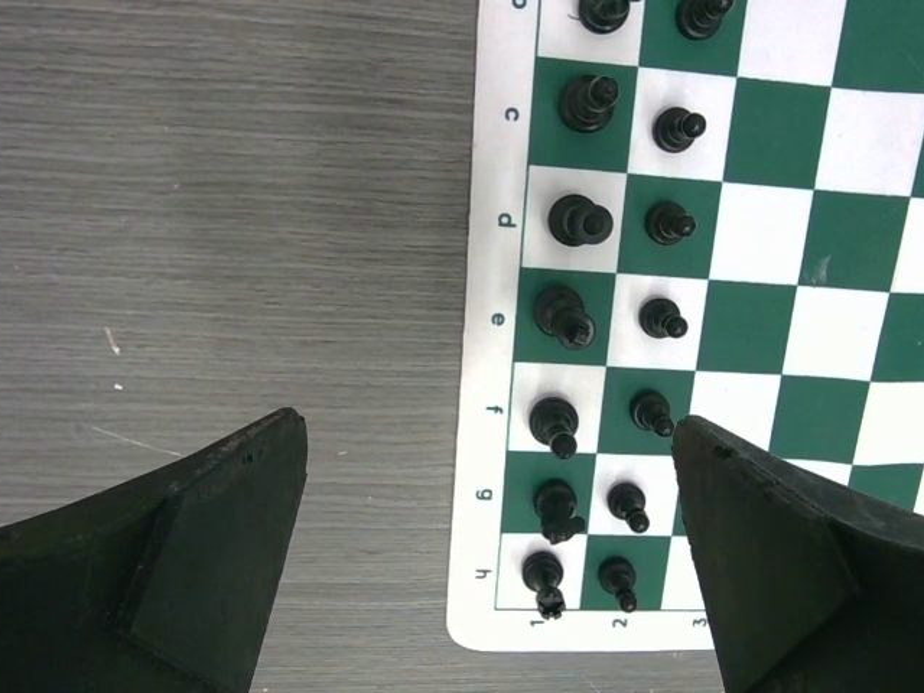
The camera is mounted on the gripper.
lateral correction for the black chessmen located at (679, 129):
Right 6.5cm
the board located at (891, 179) sideways correction:
Right 15.4cm
fingertip plane to the board:
12.1cm
